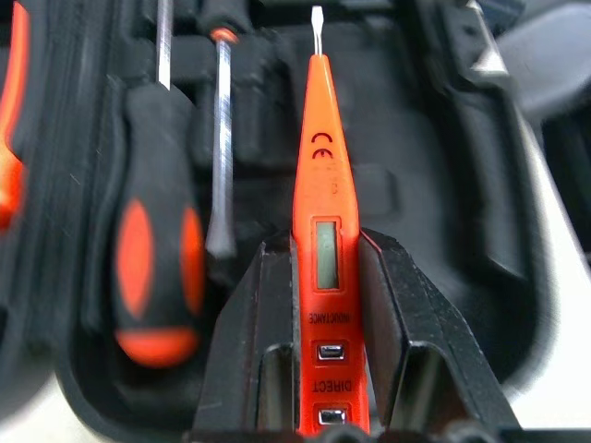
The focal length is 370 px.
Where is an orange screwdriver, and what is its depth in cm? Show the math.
Location: (333, 380)
Edge pixels: (292, 221), (358, 219)
Apparent span = sqrt((358 - 292)**2 + (221 - 219)**2) = 66 px
Physical span ~ 1.6 cm
Depth = focal length * physical span / apparent span = 370 * 1.6 / 66 = 9.0 cm
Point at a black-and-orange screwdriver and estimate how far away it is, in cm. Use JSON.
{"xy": [159, 274], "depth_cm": 10.2}
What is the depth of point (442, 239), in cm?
12.3
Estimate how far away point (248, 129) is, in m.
0.13
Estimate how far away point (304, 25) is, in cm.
15.5
